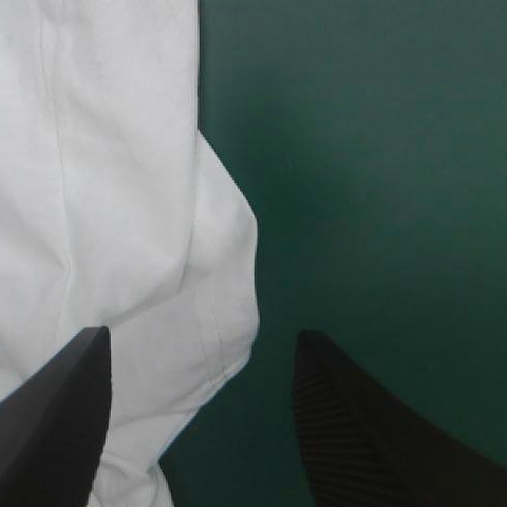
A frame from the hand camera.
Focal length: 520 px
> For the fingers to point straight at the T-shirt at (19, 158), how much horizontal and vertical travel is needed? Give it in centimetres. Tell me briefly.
Jog 7.4 cm to the left and 2.5 cm up.
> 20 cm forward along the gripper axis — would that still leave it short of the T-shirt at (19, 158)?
no
